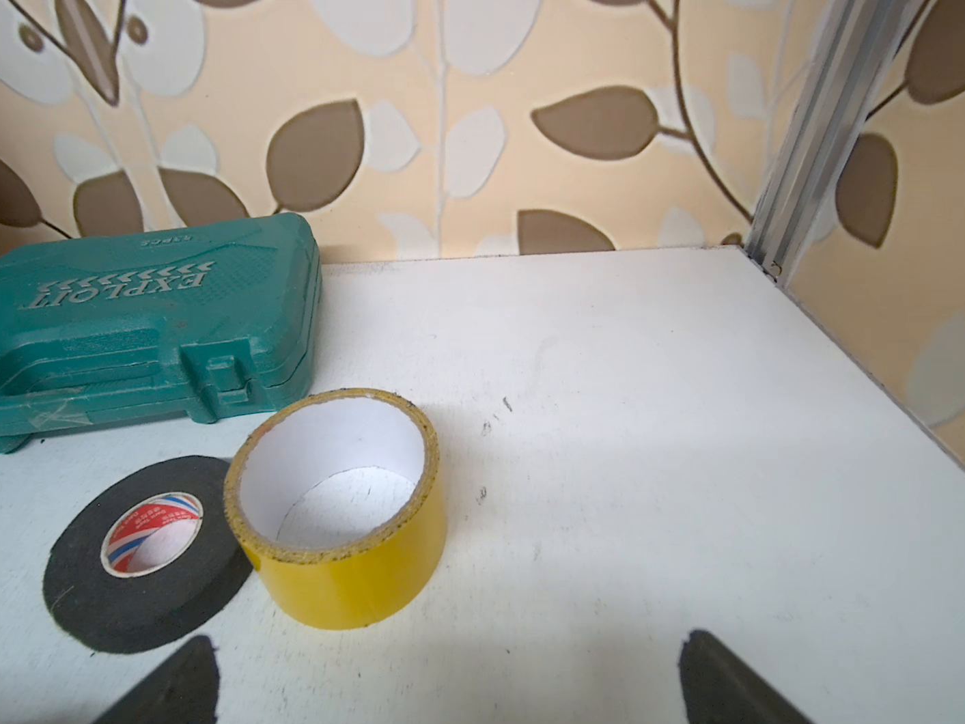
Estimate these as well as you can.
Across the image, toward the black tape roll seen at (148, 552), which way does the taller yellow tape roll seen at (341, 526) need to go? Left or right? left
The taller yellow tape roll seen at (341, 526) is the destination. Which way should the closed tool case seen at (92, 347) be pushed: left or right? right
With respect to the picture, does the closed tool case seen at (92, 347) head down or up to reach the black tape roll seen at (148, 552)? down
